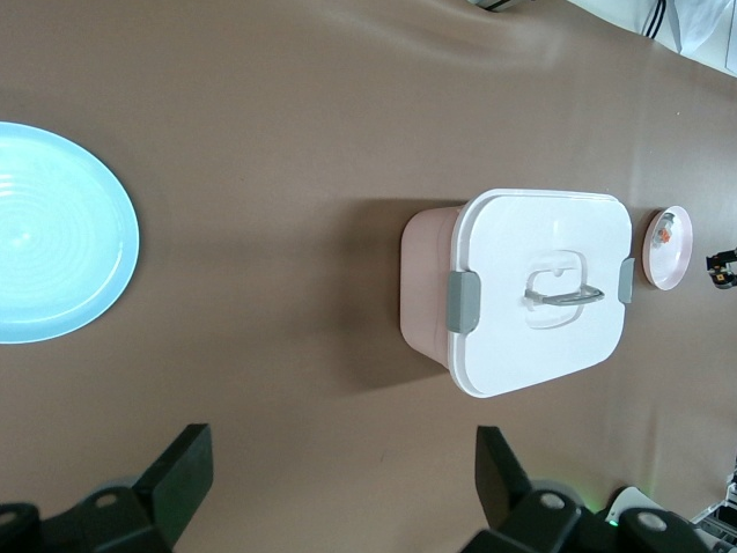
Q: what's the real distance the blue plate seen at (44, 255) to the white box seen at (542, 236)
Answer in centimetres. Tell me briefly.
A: Close to 51 centimeters.
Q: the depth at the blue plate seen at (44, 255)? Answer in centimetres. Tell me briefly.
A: Roughly 40 centimeters from the viewpoint.
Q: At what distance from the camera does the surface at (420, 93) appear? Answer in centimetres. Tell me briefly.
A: Roughly 59 centimeters from the viewpoint.
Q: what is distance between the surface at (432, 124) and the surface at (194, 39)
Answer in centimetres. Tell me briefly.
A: Roughly 31 centimeters in a straight line.
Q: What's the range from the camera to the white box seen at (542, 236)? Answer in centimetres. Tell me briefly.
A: Around 53 centimeters.
